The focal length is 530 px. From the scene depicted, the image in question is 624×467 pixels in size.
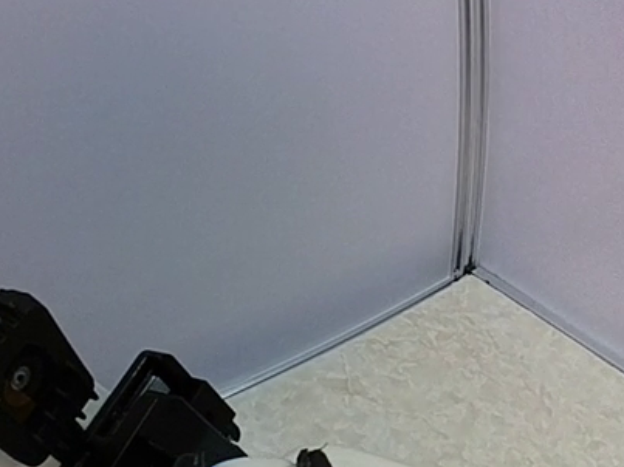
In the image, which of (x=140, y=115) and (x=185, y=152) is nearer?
(x=140, y=115)

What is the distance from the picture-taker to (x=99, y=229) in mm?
512

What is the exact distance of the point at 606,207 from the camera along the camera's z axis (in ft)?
1.979

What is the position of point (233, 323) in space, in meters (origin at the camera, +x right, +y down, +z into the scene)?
(-0.099, 0.116, 0.663)

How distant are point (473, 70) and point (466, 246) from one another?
0.959 ft

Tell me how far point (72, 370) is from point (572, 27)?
24.88 inches

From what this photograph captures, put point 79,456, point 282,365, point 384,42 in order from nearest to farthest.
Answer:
point 79,456
point 384,42
point 282,365

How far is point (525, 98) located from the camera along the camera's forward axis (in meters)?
0.658

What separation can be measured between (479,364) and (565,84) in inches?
14.53

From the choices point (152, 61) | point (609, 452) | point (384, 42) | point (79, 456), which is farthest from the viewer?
point (384, 42)

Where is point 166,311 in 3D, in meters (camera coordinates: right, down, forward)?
(-0.169, 0.093, 0.599)

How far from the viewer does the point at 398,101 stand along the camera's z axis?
669 millimetres

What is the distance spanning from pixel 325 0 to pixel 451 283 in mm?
488

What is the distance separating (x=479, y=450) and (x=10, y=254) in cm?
54.2

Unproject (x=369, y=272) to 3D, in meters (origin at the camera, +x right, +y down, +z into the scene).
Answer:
(0.084, 0.057, 0.768)

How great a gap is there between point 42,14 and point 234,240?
33.1 centimetres

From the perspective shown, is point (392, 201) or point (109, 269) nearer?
point (109, 269)

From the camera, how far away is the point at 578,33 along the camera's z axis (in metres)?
0.547

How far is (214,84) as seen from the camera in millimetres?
520

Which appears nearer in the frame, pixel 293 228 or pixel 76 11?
pixel 76 11

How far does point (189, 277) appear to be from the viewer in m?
0.598

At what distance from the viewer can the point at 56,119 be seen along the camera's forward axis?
0.444m

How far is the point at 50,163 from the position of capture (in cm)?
45.7
